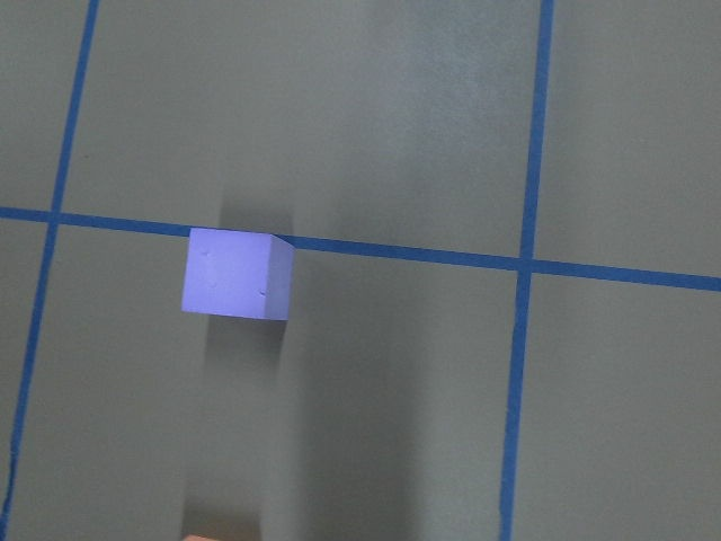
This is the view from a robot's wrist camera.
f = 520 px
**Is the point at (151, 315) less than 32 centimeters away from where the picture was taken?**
No

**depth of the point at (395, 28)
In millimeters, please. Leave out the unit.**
433

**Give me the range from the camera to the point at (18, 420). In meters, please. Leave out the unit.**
0.439

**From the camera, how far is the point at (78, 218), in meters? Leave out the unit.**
0.453

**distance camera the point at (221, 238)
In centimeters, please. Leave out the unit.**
37.0

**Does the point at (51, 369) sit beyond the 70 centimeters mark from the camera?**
No

